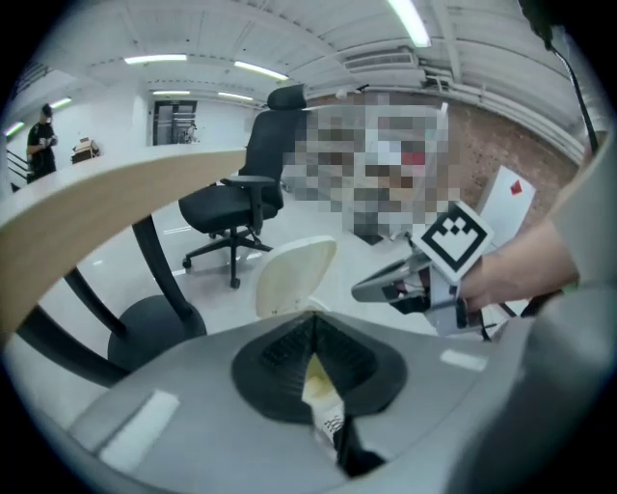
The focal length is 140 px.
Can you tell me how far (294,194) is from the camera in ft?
8.691

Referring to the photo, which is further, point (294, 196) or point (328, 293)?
point (294, 196)

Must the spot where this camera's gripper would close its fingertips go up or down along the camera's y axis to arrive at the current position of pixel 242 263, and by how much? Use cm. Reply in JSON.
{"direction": "down", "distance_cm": 10.4}

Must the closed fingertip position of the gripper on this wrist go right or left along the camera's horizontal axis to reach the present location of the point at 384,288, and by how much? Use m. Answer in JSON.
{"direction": "right", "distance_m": 0.081}

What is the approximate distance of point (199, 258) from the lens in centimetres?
86.8

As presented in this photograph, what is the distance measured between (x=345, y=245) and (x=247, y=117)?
240.21 inches

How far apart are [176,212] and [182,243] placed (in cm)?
65.9

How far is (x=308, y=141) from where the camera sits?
2.862 meters

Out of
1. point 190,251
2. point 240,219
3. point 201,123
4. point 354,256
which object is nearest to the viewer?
point 240,219

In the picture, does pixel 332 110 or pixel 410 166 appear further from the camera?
pixel 332 110

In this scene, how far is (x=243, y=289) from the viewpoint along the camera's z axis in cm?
78.7

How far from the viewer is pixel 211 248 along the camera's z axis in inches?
31.87

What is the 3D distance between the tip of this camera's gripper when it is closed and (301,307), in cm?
29.6

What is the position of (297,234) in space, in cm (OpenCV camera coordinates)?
(-12.4, -6.4, 143.4)

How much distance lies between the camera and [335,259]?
4.091 ft

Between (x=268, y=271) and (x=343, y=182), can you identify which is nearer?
(x=268, y=271)

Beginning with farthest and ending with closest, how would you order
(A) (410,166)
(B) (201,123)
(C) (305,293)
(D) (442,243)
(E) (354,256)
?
1. (B) (201,123)
2. (A) (410,166)
3. (E) (354,256)
4. (C) (305,293)
5. (D) (442,243)

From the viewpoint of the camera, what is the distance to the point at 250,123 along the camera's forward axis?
4404 mm

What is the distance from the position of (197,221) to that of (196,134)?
6.208 meters

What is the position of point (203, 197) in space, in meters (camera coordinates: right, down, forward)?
(-0.572, -0.238, 0.663)

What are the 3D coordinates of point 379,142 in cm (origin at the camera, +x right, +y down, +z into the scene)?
(102.3, -146.1, 177.0)

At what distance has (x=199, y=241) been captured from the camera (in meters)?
1.014

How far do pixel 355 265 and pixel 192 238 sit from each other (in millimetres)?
1416

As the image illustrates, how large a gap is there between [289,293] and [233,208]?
524mm

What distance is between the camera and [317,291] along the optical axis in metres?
0.901

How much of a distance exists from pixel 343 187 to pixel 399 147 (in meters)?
1.096

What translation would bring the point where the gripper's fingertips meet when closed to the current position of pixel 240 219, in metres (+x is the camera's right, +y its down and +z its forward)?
(-0.337, -0.157, 0.535)
